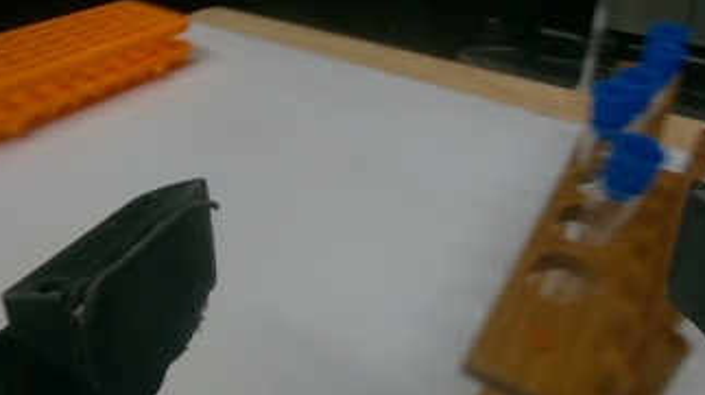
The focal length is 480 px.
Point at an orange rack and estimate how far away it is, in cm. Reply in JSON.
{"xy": [16, 79], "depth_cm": 38.4}
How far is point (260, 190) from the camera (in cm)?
33.6
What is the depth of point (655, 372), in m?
0.144
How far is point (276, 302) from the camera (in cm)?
25.8
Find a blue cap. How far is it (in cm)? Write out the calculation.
Position in the image: (636, 160)
Edges: (619, 199), (645, 136)
Apparent size = sqrt((645 - 619)^2 + (199 - 136)^2) = 68 px
Real size: about 2.2 cm
Distance from the camera = focal length * real size / apparent size = 480 * 2.2 / 68 = 15.5 cm
